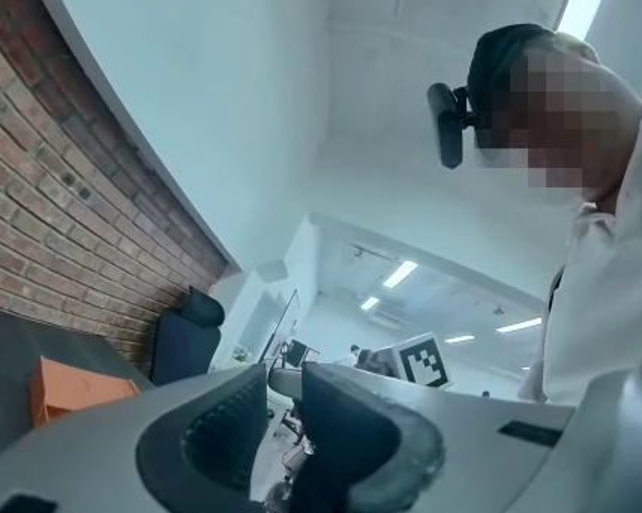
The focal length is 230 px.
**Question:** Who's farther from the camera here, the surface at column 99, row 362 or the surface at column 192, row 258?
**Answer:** the surface at column 192, row 258

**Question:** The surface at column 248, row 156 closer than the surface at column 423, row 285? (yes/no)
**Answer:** yes

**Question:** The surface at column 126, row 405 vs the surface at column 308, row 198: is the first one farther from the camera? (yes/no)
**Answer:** no

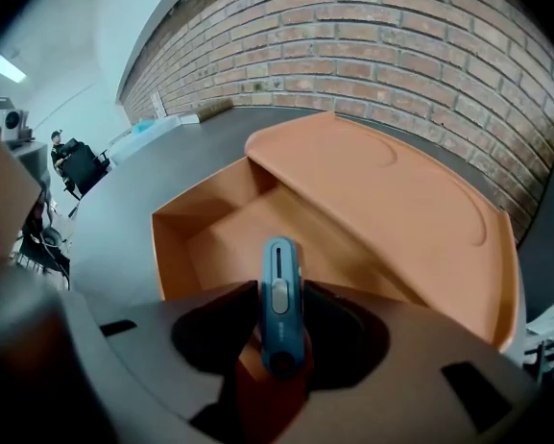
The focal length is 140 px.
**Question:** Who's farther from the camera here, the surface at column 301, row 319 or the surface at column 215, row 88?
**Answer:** the surface at column 215, row 88

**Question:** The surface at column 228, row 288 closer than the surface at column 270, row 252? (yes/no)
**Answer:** yes

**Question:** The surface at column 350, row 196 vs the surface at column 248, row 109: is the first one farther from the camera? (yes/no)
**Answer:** no

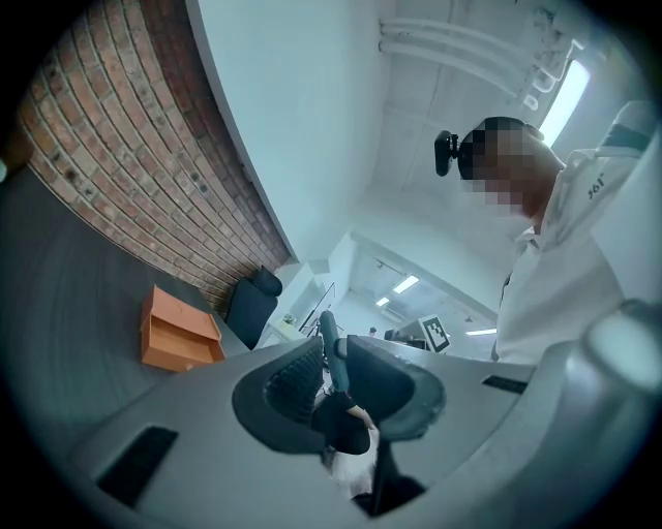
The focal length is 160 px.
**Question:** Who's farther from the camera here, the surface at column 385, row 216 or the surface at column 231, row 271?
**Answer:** the surface at column 385, row 216

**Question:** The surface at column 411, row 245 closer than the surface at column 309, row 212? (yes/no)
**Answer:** no

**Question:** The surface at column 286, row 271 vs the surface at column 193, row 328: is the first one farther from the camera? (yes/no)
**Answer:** yes

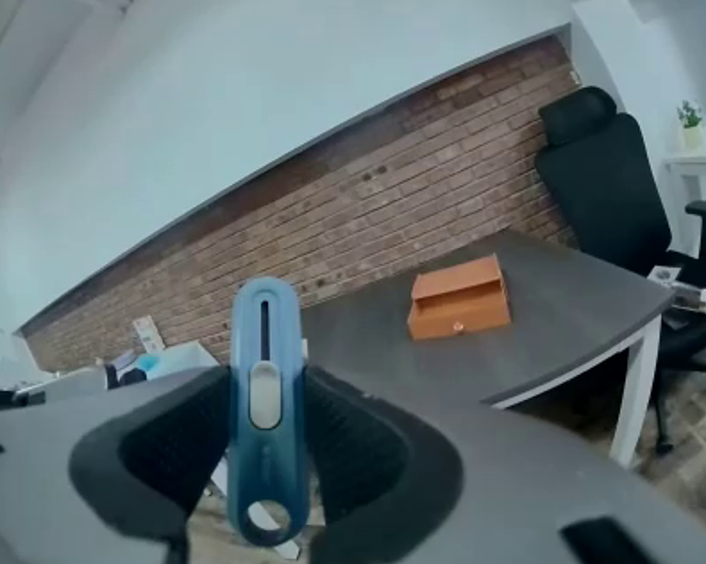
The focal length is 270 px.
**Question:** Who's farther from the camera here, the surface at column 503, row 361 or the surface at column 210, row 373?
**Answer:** the surface at column 503, row 361

